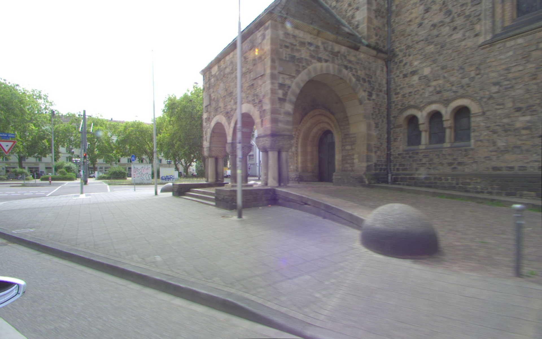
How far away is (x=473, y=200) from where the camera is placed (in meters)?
9.04

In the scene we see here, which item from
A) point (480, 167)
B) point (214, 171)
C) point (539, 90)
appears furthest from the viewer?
point (214, 171)

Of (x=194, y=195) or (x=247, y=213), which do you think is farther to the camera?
(x=194, y=195)

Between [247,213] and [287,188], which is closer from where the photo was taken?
[247,213]

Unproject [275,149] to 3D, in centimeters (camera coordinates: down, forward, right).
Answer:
(-90, 1016, 17)

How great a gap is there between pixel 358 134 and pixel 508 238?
28.5 ft

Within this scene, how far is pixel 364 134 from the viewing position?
43.1 feet

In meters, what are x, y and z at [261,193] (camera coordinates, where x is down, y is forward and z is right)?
(0.65, 9.69, -0.33)

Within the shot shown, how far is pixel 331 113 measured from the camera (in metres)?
14.7

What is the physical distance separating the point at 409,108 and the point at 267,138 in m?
7.41

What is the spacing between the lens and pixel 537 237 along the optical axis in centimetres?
530

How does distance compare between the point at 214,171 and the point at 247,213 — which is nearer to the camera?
the point at 247,213

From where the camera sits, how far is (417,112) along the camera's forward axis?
1274cm

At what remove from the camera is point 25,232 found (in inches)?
264

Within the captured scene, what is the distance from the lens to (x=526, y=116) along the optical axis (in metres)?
9.58

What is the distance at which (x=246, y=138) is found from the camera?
1301 cm

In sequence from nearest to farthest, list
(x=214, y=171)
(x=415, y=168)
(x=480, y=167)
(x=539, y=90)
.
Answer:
(x=539, y=90) < (x=480, y=167) < (x=415, y=168) < (x=214, y=171)

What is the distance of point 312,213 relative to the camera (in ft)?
26.4

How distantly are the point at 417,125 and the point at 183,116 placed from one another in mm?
50429

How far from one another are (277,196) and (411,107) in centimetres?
802

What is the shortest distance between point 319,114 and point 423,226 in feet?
39.4

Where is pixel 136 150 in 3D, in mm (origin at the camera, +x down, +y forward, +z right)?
(-6724, 79915, -38778)

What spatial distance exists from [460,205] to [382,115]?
6.17 metres
